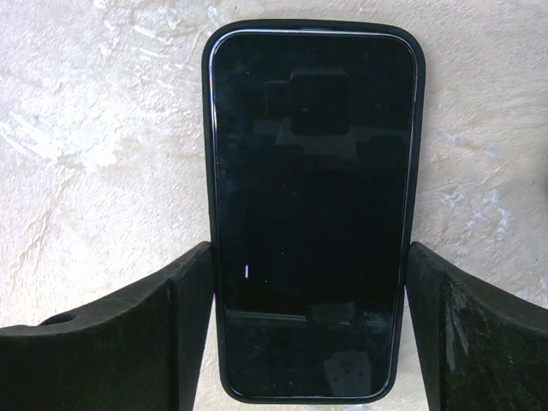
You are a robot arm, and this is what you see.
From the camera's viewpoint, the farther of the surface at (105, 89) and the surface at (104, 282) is the surface at (104, 282).
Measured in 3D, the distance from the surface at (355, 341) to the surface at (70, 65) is 15.1 cm.
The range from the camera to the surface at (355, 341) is 14.9 cm.
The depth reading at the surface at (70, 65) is 14.2 cm.
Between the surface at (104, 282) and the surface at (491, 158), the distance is 16.6 cm.
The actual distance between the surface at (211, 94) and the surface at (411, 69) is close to 6.9 cm.
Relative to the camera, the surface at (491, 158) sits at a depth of 13.4 cm.
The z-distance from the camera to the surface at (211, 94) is 13.1 cm.
